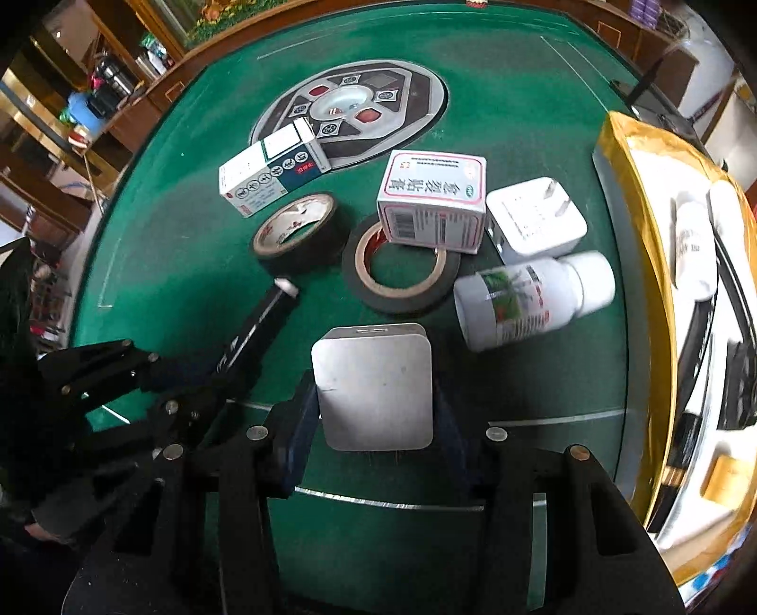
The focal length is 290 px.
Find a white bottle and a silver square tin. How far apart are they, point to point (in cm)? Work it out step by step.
White bottle: at (530, 303), depth ≈ 10.6 cm
Silver square tin: at (374, 379), depth ≈ 10.3 cm
Difference across the image ≈ 6.9 cm
Depth difference = 10.6 − 10.3 = 0.3 cm
Distance = √(difference across the image² + depth difference²) = √(6.9² + 0.3²) = 6.9 cm
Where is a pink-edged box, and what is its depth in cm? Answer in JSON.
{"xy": [433, 204], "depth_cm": 10.9}
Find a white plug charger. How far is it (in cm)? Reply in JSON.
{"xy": [535, 227], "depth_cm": 12.2}
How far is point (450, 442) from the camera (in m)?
0.083
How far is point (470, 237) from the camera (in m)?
0.123
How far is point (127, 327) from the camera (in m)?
0.207
